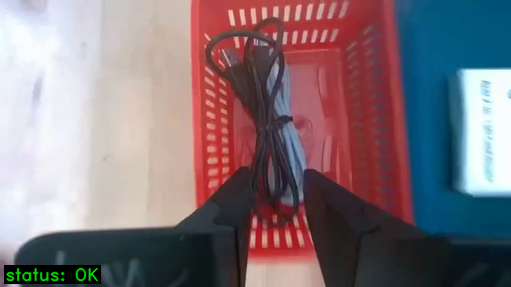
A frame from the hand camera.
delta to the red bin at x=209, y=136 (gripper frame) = Left: 38 millimeters, up: 4 millimeters and forward: 54 millimeters.
